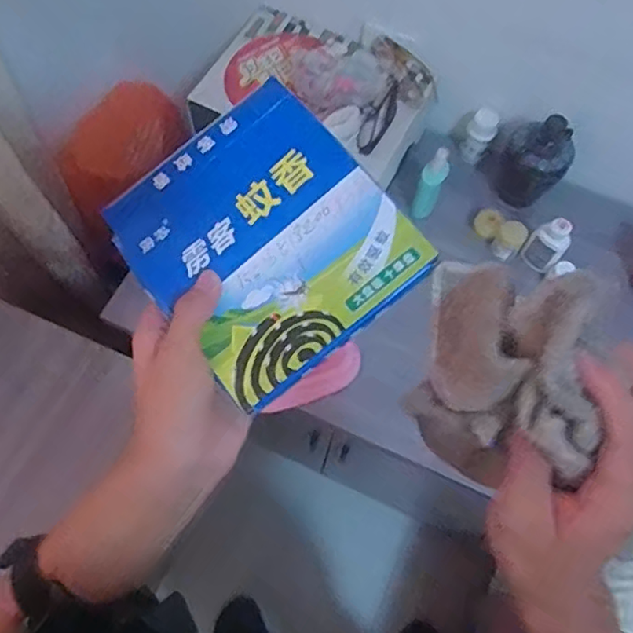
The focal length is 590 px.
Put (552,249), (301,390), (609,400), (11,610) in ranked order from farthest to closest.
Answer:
(552,249) → (301,390) → (11,610) → (609,400)

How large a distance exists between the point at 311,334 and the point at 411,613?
1438mm

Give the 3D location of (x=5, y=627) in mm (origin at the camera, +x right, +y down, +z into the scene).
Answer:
(-173, 173, 327)

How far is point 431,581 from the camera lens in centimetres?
154.2

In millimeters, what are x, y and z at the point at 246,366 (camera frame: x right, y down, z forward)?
(-40, 28, 333)

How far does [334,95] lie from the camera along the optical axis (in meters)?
0.891

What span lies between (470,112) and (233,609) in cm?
121.7

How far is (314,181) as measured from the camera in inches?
13.77

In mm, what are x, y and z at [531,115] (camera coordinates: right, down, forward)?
(359, -337, 986)

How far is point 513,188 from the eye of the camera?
3.188 ft

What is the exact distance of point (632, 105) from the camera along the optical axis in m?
0.917

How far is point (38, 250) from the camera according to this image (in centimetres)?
100.2

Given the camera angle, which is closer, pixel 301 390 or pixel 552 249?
pixel 301 390

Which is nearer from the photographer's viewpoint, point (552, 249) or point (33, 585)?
point (33, 585)

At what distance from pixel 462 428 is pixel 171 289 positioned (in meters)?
0.187

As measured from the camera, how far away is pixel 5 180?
2.951 feet

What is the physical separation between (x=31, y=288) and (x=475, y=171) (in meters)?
0.817

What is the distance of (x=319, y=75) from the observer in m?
0.867

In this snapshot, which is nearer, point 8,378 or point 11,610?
point 11,610

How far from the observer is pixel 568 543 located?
0.271 m

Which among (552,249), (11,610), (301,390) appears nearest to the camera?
(11,610)

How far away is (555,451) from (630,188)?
86.8 cm

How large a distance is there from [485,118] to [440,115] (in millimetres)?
76
